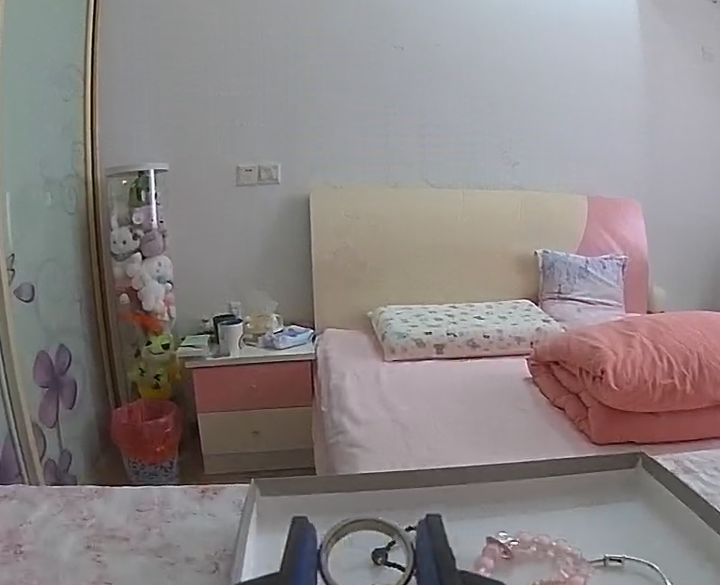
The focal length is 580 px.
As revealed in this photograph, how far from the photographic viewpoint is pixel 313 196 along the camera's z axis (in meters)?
2.252

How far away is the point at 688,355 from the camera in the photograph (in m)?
1.211

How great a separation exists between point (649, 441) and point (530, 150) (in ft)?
5.001

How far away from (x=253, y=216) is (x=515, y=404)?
1.312m

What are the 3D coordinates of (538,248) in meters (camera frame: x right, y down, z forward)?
(0.742, -0.199, 2.352)

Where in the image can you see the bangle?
[369, 561]

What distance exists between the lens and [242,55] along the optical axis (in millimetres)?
2201

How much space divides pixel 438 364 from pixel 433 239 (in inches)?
26.02

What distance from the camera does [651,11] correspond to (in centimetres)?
234.8

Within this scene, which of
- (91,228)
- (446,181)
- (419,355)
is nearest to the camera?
(419,355)

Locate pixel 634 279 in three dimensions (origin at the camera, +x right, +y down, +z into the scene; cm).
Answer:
(121.8, -9.3, 237.8)

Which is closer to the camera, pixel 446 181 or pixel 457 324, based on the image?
pixel 457 324

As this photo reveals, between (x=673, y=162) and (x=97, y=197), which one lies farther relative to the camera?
(x=673, y=162)

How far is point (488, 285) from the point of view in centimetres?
234.0

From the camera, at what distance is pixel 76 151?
201.0 cm

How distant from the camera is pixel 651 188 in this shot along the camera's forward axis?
2.463 meters

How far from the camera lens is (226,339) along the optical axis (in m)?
2.081

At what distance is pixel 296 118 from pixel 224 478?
1425 millimetres
